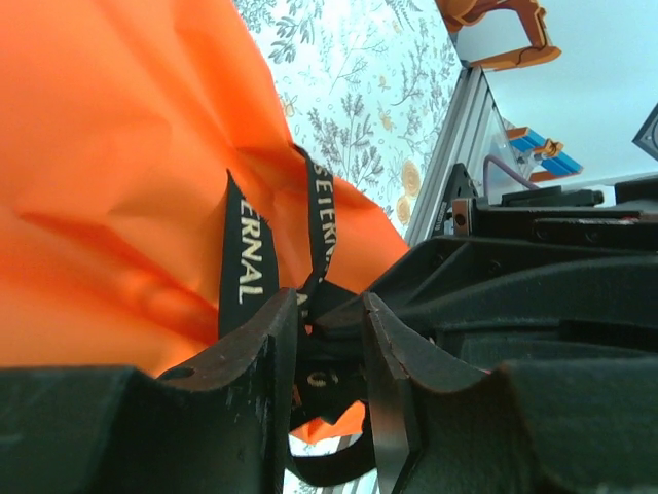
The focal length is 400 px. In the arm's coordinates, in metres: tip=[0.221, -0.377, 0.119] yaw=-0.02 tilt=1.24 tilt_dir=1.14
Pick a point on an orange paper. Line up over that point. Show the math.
Orange paper: pixel (113, 154)
Spot straight below the gripper: (180, 305)
Gap right in the picture ≈ -0.062 m
Gap up in the picture ≈ 0.052 m
Picture right, in the arm's axes = (cos(yaw), sin(yaw)) = (cos(-0.02), sin(-0.02)) = (1.000, -0.020)
Picture up, in the arm's axes = (-sin(yaw), cos(yaw)) = (0.020, 1.000)
Move = gap right × picture right + gap up × picture up = -0.062 × (1.000, -0.020) + 0.052 × (0.020, 1.000) = (-0.061, 0.053) m
Goal = tip + move = (0.221, -0.377) + (-0.061, 0.053) = (0.160, -0.324) m
Length of the move = √((-0.061)² + 0.053²) = 0.081 m
Already lined up (within 0.02 m)? 0.081 ≥ 0.02, so no
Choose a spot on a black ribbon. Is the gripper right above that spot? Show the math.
Black ribbon: pixel (247, 273)
Spot straight below the gripper: (180, 305)
Gap right in the picture ≈ -0.009 m (measured parallel to the ground, though from here the point appears right of the landing spot)
Gap up in the picture ≈ 0.012 m
Picture right, in the arm's axes = (cos(yaw), sin(yaw)) = (cos(-0.02), sin(-0.02)) = (1.000, -0.020)
Picture up, in the arm's axes = (-sin(yaw), cos(yaw)) = (0.020, 1.000)
Move = gap right × picture right + gap up × picture up = -0.009 × (1.000, -0.020) + 0.012 × (0.020, 1.000) = (-0.009, 0.012) m
Goal = tip + move = (0.221, -0.377) + (-0.009, 0.012) = (0.212, -0.365) m
Length of the move = √((-0.009)² + 0.012²) = 0.015 m
Lined up (within 0.02 m)? 0.015 < 0.02, so yes
